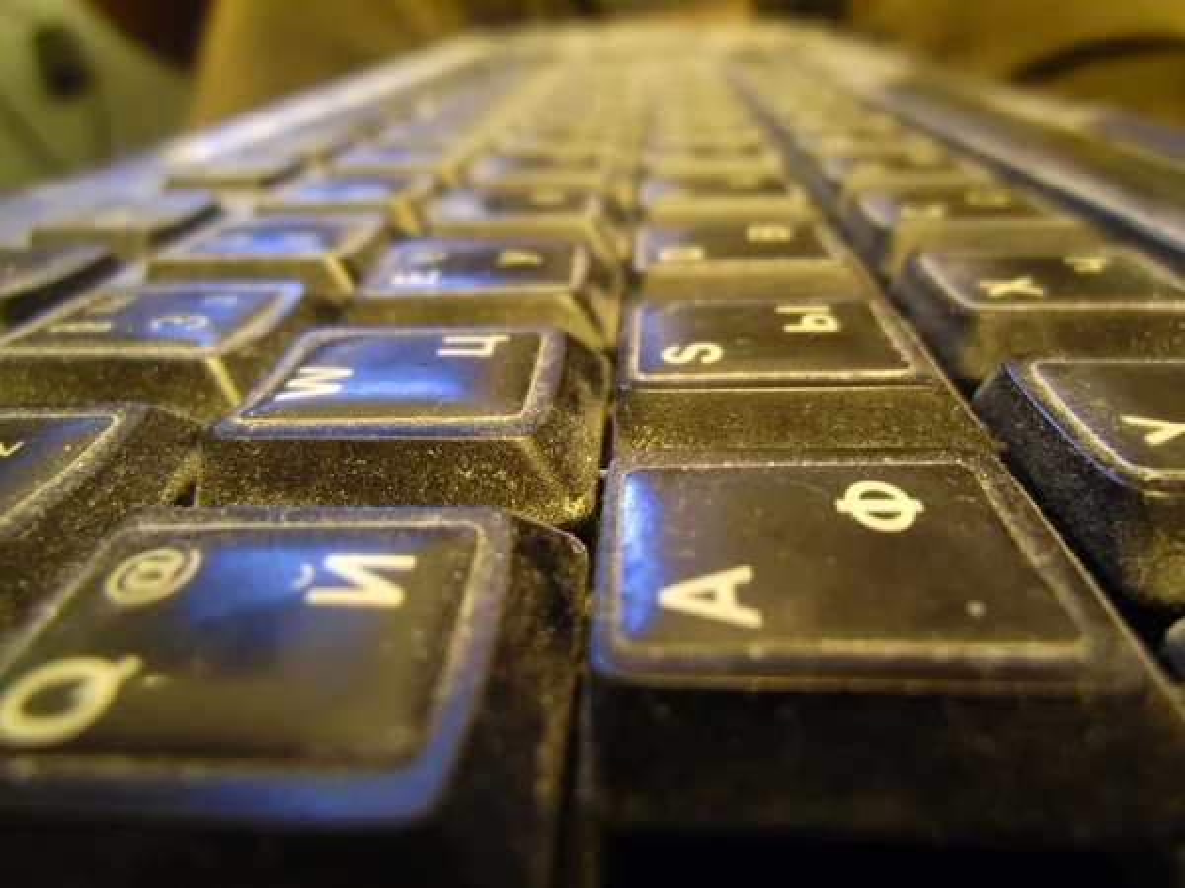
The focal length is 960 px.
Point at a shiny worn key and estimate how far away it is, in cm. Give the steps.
Location: (419, 423)
Edge pixels: (206, 443), (601, 411)
Apparent size = sqrt((601 - 206)^2 + (443 - 411)^2) = 396 px
Actual size ≈ 1.7 cm
Depth = focal length * actual size / apparent size = 960 * 1.7 / 396 = 4.1 cm
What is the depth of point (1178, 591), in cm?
3.4
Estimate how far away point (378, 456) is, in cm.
4.0
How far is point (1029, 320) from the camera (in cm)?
4.7
